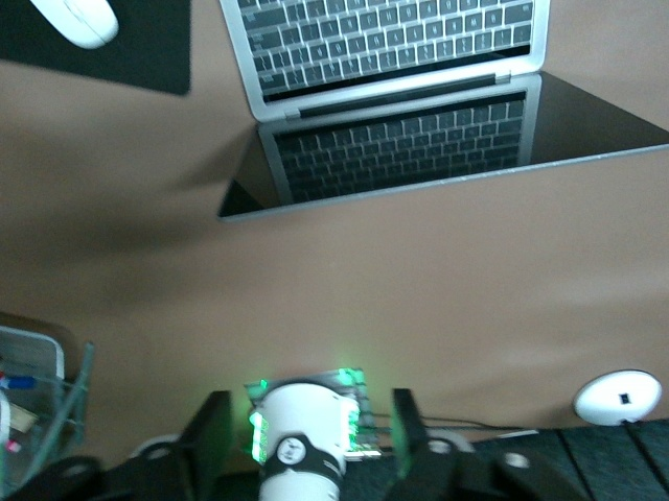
What's the z-distance of the spot at pixel (329, 110) from the camera in millimetres? Number only. 425
Are the camera and the spot at pixel (445, 60) separated by more than 600 millimetres? (yes/no) No
Let me know the depth of the spot at pixel (140, 100). Use millimetres. Number only. 418
Find the distance between the spot at pixel (608, 238) and the camera. Use millimetres. Number only. 528
Checking: how far is the spot at pixel (345, 382) from my camera right now in millimetres? Number only. 671
How far from the camera would you say the spot at pixel (159, 172) is in millimetres? Number only. 462
